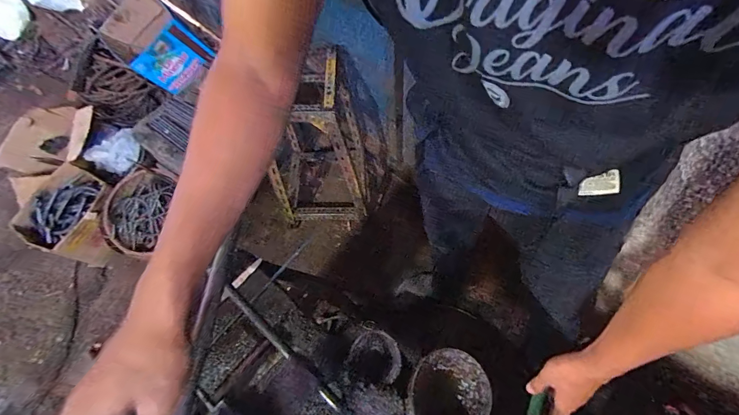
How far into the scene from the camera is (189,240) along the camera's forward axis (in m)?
0.290

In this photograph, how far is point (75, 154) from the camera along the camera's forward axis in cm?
142.8

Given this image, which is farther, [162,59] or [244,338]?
[162,59]

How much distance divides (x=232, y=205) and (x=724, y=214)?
1.292ft

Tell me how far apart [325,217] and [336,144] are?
0.352 metres

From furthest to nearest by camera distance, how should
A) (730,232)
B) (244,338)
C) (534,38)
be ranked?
(244,338), (730,232), (534,38)

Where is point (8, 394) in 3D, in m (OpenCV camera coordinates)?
(-1.273, 0.661, 1.310)

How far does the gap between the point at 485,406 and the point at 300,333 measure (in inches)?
12.29

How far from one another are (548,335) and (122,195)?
1.575 metres

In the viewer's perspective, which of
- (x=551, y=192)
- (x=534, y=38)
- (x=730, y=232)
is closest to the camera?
(x=534, y=38)

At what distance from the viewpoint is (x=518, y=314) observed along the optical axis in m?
1.200

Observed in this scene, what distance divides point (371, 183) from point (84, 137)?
1168 millimetres

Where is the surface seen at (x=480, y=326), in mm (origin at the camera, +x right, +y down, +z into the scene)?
(373, 397, 1198)

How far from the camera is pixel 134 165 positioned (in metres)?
1.436

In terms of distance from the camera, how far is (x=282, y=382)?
499mm

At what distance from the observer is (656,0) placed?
6.54 inches

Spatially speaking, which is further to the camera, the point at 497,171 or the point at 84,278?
the point at 84,278

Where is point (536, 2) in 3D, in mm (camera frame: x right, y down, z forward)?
(100, -122, 212)

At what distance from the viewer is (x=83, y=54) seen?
5.802ft

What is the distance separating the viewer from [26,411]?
1.285 meters

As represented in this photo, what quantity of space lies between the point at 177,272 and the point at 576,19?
32.1 centimetres

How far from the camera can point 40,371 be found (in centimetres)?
132.0

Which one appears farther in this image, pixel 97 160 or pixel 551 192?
pixel 97 160
